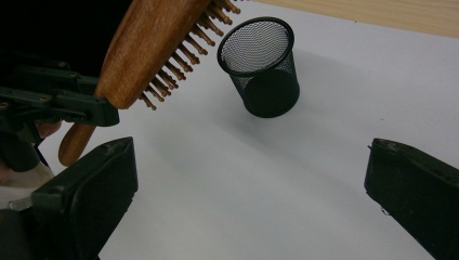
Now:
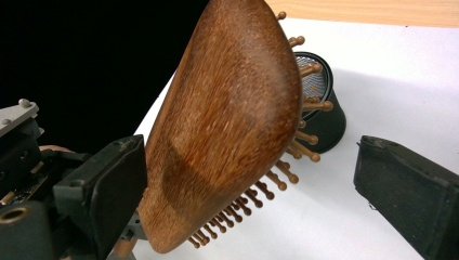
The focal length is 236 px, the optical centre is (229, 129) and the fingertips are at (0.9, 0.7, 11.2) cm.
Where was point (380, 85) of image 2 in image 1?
[337, 66]
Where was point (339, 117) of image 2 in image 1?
[295, 84]
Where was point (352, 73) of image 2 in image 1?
[310, 52]
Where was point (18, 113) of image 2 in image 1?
out of view
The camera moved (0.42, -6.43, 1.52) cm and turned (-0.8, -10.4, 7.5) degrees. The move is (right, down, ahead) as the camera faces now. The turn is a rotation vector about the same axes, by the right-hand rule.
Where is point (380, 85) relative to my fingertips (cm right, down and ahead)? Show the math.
In image 1: (337, 66)
Lens distortion: small
Corrected for the turn = (337, 66) rotated by (0.8, 10.4, -7.5) degrees = (384, 37)
Disparity in y = 37 − 85 = -48 px
Pixels from centre = 37 − 129 = -92 px
Depth = (focal length × move down − pixels from centre × move ahead) ÷ disparity = (236 × (-6.43) − (-92) × 1.52) ÷ (-48) = (-1517.48 − (-139.84)) ÷ (-48) = -1377.64 ÷ (-48) = 28.7 cm
Right of the camera ≈ 18.6 cm
Down from the camera ≈ -5.5 cm
From the fingertips = (right, down, depth) − fingertips = (18.6, -5.5, 28.7) − (0.9, 0.7, 11.2) = (17.7, -6.2, 17.5) cm
Would closing now pinch that exact spot? no
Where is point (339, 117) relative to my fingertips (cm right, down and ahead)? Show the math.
In image 1: (295, 84)
Lens distortion: small
Corrected for the turn = (295, 84) rotated by (0.8, 10.4, -7.5) degrees = (337, 66)
Disparity in y = 66 − 117 = -51 px
Pixels from centre = 66 − 129 = -63 px
Depth = (focal length × move down − pixels from centre × move ahead) ÷ disparity = (236 × (-6.43) − (-63) × 1.52) ÷ (-51) = (-1517.48 − (-95.76)) ÷ (-51) = -1421.72 ÷ (-51) = 27.9 cm
Right of the camera = (x − centre x) × depth ÷ focal length = (339 − 229) × 27.9 ÷ 236 = 13.0 cm
Down from the camera = (y − centre y) × depth ÷ focal length = (117 − 129) × 27.9 ÷ 236 = -1.4 cm
From the fingertips = (right, down, depth) − fingertips = (13.0, -1.4, 27.9) − (0.9, 0.7, 11.2) = (12.1, -2.1, 16.7) cm
Would closing now pinch that exact spot? no
